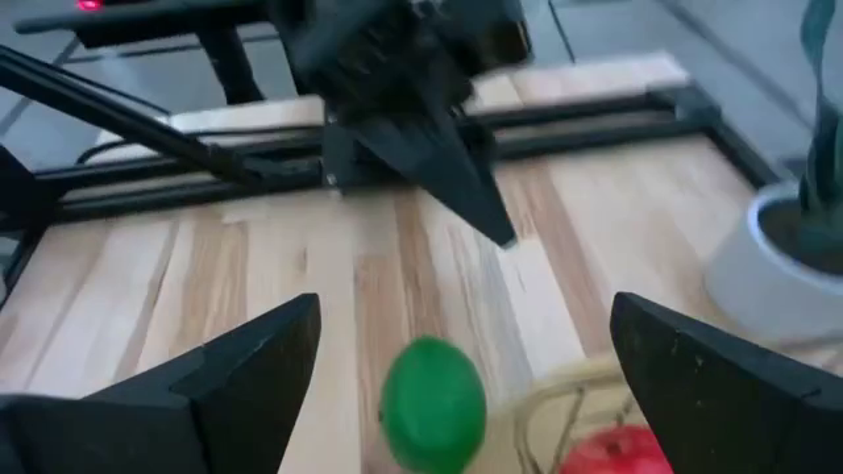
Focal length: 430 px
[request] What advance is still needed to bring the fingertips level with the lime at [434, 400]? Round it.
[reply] Around 11 centimetres
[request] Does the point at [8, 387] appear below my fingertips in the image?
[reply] Yes
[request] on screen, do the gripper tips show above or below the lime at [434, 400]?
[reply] Above
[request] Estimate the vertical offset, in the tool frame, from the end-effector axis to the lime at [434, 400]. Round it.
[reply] Down: 12 centimetres
